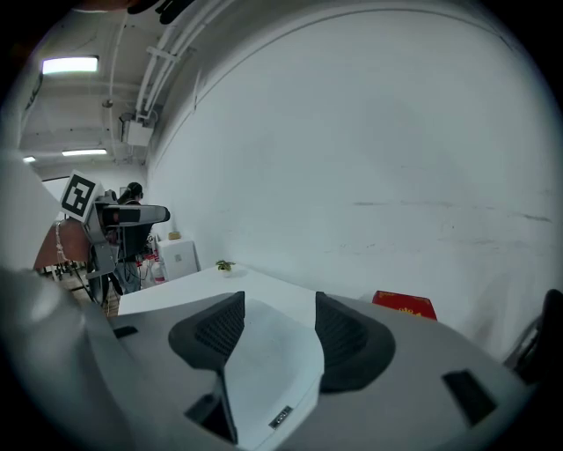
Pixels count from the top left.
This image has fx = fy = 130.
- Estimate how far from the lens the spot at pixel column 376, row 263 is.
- Approx. 36.7 cm.
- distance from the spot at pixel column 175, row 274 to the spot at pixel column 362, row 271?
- Approx. 135.9 cm.
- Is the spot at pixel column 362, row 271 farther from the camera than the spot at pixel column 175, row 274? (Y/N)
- N.
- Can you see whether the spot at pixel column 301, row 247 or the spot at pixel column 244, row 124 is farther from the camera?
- The spot at pixel column 244, row 124.
